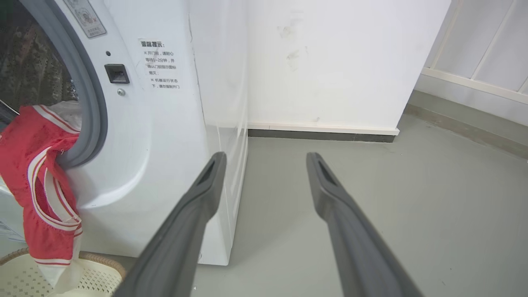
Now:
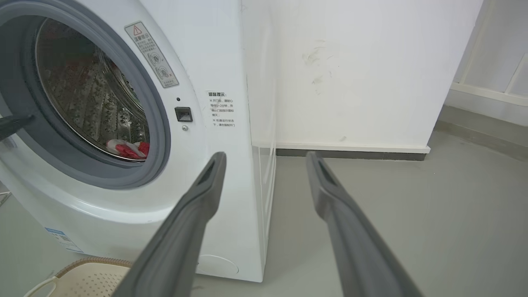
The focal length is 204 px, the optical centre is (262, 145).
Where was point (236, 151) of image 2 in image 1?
[184, 121]
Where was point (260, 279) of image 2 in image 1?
[225, 263]
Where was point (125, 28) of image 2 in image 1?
out of view
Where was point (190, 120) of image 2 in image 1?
[126, 82]
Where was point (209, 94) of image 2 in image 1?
[142, 43]
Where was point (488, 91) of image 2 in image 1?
[455, 77]
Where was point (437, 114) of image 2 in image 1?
[408, 96]
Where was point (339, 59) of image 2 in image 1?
[314, 33]
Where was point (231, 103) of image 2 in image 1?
[171, 57]
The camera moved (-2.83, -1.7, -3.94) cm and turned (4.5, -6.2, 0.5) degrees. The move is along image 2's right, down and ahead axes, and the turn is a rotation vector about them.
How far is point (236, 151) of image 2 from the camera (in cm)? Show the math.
Same point in image 1: (184, 121)
Lens distortion: small
Without the rotation = (184, 121) rotated by (-4.5, 6.2, -0.5) degrees = (209, 138)
Parallax in x = 209 - 236 = -27 px
Pixels from centre = 209 - 262 = -53 px
Depth = (focal length * move right - pixels from centre * move ahead) / parallax = (204 * (-2.83) - (-53) * (-3.94)) / (-27) = (-577.32 - 208.82) / (-27) = -786.14 / (-27) = 29.1 cm
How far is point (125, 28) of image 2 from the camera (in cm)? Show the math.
Same point in image 1: out of view, so can't triangulate
Estimated depth: about 24.1 cm
